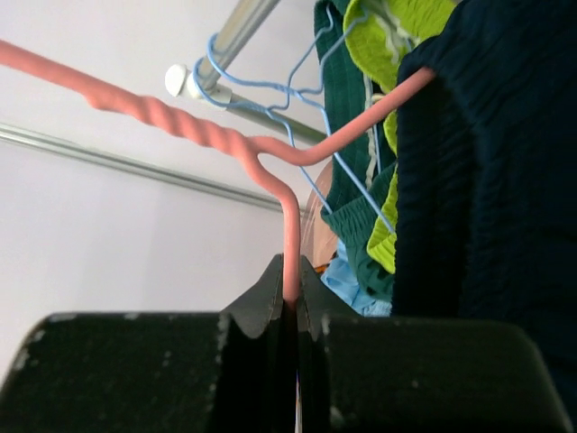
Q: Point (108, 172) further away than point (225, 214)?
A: Nope.
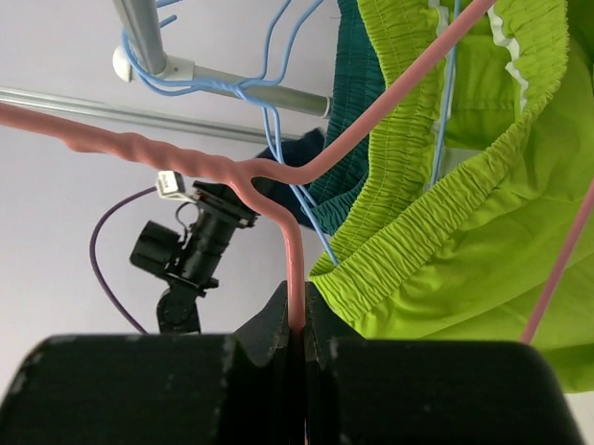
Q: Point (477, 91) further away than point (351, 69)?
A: Nope.
